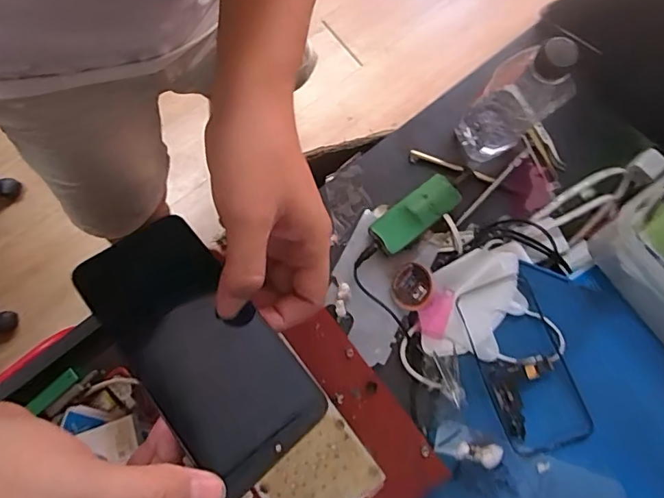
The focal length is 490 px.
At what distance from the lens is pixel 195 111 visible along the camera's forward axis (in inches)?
52.88

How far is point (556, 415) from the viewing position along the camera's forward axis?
46.8 cm

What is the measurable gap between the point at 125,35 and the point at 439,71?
1.26 metres

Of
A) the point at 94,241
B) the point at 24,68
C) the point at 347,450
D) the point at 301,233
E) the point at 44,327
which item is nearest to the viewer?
the point at 301,233

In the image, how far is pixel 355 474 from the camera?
1.282 feet

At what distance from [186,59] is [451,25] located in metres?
1.23

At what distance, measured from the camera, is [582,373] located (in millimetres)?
468

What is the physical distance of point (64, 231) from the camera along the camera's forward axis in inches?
55.01

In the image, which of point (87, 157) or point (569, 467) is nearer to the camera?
point (569, 467)

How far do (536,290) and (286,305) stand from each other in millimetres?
283

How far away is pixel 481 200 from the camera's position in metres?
0.55

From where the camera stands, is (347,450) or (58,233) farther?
(58,233)

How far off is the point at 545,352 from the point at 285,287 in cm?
28.2

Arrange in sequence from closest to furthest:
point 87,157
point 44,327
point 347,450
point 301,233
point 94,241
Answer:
point 301,233 → point 347,450 → point 87,157 → point 44,327 → point 94,241

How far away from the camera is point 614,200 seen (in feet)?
1.78

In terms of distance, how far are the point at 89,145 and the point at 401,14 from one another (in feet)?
4.10

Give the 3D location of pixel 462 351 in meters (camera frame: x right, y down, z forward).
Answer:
(0.126, 0.096, 0.503)

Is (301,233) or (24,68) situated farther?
(24,68)

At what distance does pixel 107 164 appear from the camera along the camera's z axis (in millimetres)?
621

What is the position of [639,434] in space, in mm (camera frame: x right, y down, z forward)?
(257, 151, 446)

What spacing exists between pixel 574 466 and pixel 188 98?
1.23m

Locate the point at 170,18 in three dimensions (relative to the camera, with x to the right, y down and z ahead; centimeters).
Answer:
(-15.5, -22.1, 44.1)

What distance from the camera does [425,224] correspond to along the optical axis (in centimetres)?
51.7
